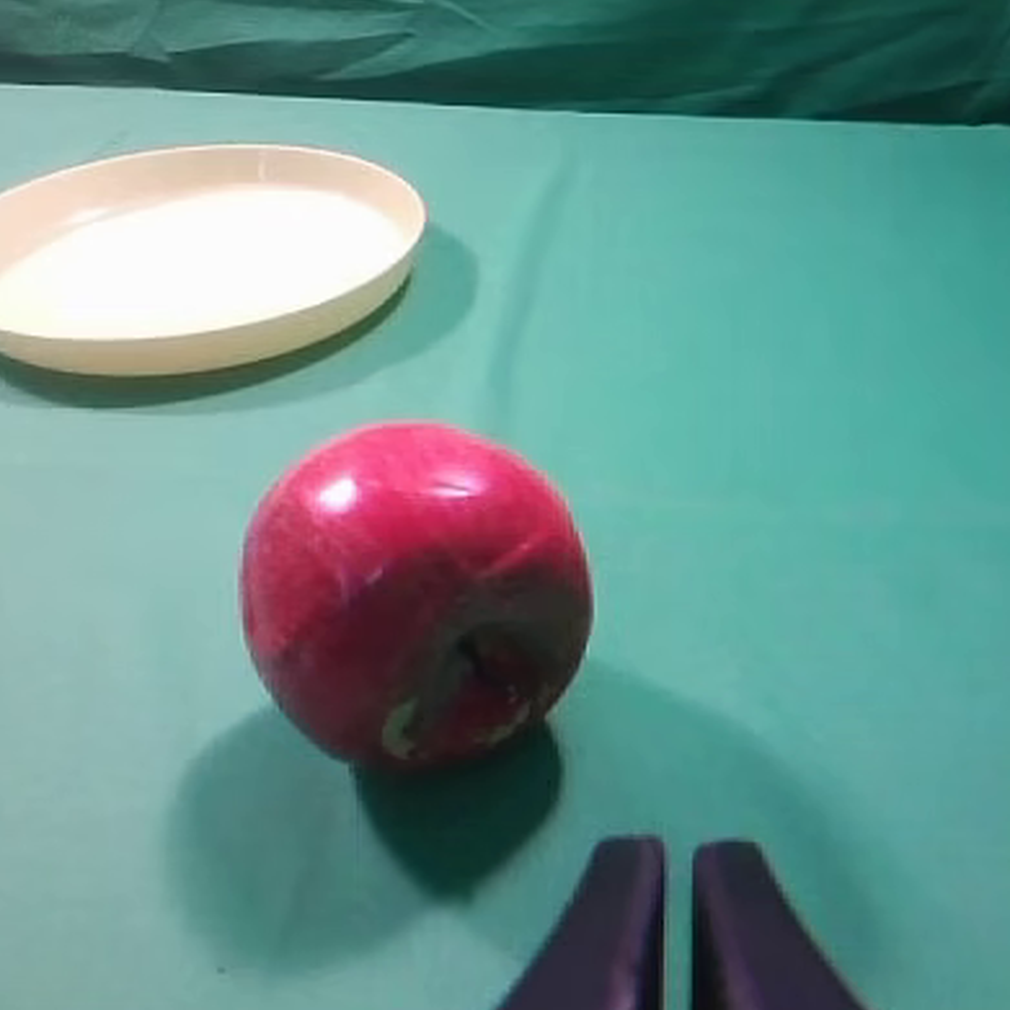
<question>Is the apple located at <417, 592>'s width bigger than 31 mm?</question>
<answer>yes</answer>
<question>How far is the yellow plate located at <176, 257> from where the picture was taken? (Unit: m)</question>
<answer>0.534 m</answer>
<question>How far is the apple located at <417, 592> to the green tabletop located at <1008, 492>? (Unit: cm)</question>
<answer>21.6 cm</answer>
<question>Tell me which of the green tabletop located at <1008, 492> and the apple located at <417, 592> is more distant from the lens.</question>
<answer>the green tabletop</answer>
